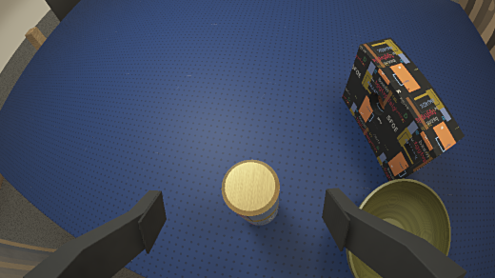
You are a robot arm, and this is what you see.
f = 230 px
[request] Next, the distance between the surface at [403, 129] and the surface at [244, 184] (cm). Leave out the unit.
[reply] 20.7
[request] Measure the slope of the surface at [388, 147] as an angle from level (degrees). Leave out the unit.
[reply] 90
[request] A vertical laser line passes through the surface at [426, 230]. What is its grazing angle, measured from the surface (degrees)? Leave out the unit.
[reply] 45
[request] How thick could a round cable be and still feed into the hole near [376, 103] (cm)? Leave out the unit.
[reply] 3.4
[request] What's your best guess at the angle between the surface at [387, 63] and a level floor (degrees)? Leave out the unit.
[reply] 0
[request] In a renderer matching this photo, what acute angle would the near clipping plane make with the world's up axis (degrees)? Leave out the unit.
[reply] 64
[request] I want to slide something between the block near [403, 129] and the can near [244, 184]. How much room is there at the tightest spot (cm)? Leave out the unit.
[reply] 17.3
